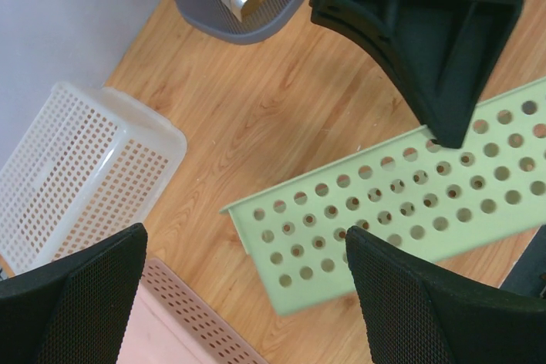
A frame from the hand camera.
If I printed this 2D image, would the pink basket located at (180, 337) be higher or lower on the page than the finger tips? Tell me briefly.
The pink basket located at (180, 337) is lower in the 2D image.
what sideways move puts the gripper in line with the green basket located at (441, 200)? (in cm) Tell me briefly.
Should be 11.8 centimetres right.
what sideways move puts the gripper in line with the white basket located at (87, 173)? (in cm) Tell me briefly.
Should be 23.2 centimetres left.
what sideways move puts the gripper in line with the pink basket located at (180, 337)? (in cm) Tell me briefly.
Should be 7.7 centimetres left.
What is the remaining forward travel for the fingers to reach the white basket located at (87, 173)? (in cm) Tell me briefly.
Around 23.6 centimetres to go.
